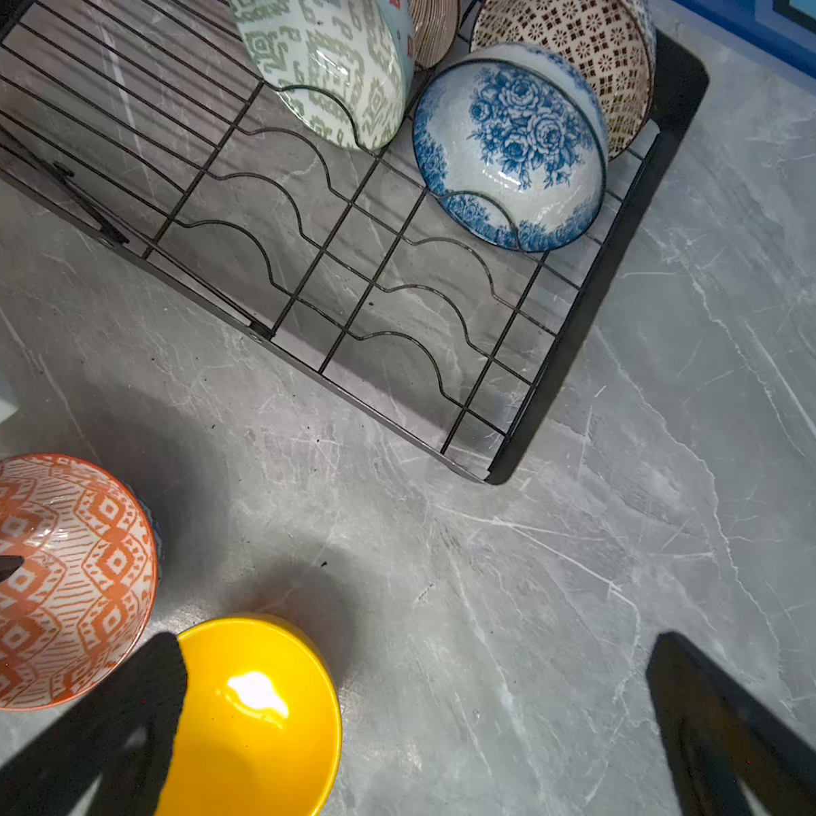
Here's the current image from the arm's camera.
Measured against the claw, the yellow bowl at [253, 714] lies left.
The fingertips would draw level with the yellow bowl at [253, 714] after a forward move of 4 inches.
